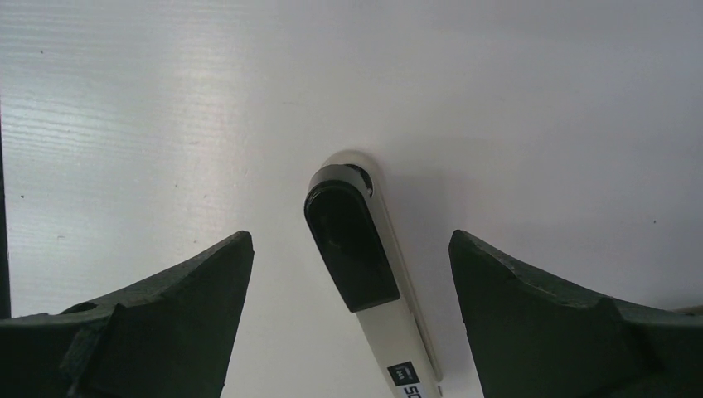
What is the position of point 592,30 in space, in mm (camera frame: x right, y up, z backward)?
(130, 92, -192)

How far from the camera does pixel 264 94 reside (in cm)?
21.3

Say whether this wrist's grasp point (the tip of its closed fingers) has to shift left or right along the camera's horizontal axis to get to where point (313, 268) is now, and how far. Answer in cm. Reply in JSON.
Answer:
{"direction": "left", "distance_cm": 2.4}

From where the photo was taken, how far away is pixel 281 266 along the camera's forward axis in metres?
0.23

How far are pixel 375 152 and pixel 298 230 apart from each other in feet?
0.22

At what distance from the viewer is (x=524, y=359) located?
8.6 centimetres

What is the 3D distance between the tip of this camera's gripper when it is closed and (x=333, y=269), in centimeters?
1.8

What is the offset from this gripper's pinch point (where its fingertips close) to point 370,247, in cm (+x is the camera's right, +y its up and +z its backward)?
(0.9, -0.4, -0.7)

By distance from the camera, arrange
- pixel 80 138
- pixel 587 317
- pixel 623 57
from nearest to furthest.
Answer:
pixel 587 317
pixel 623 57
pixel 80 138

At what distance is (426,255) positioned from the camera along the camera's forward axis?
0.712ft

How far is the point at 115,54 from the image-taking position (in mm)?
217

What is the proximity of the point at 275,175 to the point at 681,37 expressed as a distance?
23.6cm

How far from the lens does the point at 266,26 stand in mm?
207

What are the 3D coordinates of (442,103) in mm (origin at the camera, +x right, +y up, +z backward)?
(50, 55, -204)

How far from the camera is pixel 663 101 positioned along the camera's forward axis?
0.635ft

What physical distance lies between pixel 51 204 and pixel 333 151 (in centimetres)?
19.3

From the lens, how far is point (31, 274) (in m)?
0.24

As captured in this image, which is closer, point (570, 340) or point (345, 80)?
point (570, 340)

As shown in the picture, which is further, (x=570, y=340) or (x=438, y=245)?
(x=438, y=245)

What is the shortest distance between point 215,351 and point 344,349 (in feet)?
0.45

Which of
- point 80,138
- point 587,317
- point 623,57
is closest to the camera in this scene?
point 587,317

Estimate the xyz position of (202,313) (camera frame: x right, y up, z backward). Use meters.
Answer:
(-0.043, -0.032, -0.099)

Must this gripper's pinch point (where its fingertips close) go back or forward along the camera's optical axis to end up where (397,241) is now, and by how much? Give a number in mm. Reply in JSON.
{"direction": "forward", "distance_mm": 67}

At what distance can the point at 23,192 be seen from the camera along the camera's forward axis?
0.24m

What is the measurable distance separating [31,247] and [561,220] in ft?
1.13

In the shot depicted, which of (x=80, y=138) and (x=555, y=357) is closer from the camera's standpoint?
(x=555, y=357)

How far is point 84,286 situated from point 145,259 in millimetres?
50
